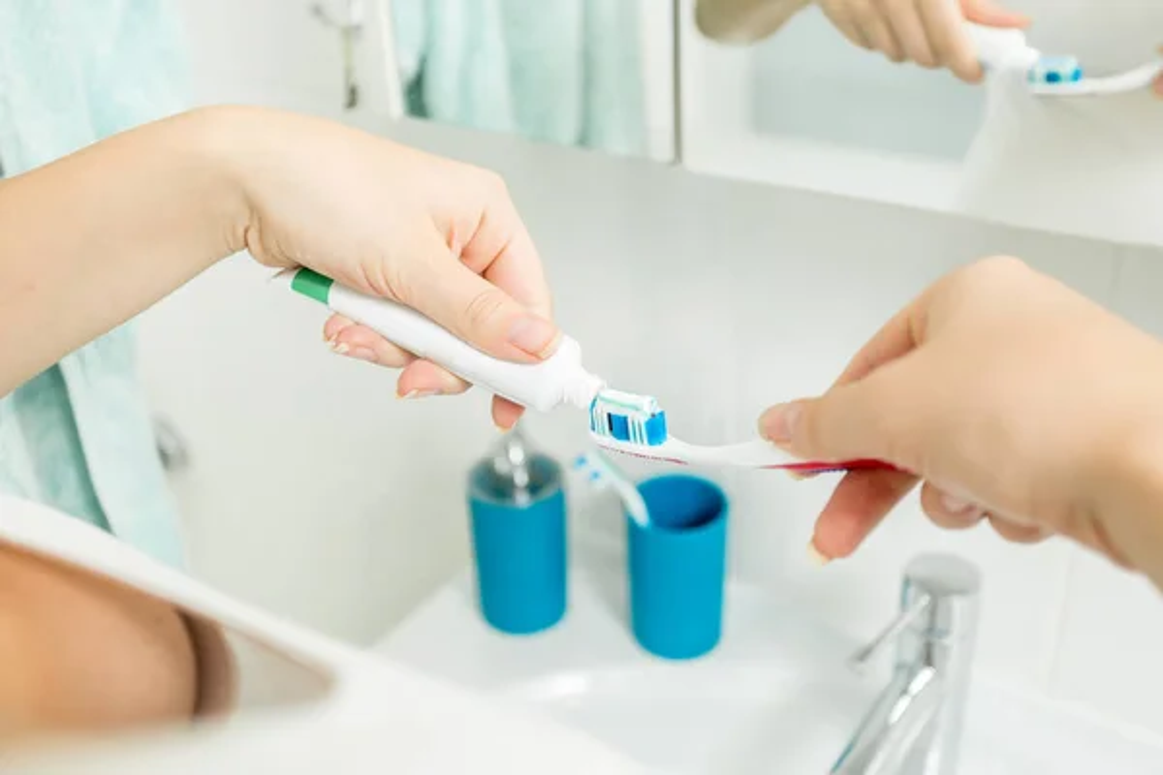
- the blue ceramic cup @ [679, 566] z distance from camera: 118.3 centimetres
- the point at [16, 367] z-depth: 96.5 centimetres
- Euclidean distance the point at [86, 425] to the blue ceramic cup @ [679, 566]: 40.9 centimetres
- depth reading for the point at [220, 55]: 125.2 centimetres
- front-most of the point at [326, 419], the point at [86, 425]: The point at [86, 425]
